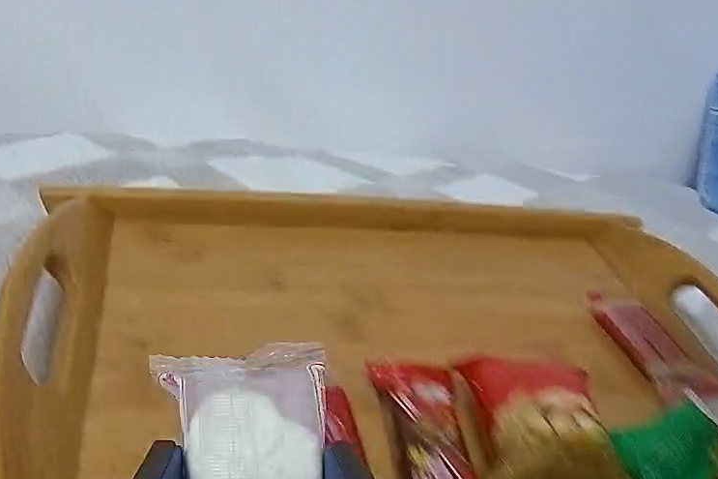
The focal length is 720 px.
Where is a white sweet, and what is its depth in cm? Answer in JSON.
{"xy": [251, 462], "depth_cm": 14.3}
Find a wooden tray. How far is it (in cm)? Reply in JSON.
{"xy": [155, 270], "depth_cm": 35.5}
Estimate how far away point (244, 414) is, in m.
0.151
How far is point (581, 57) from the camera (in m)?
0.593
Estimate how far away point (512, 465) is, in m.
0.223
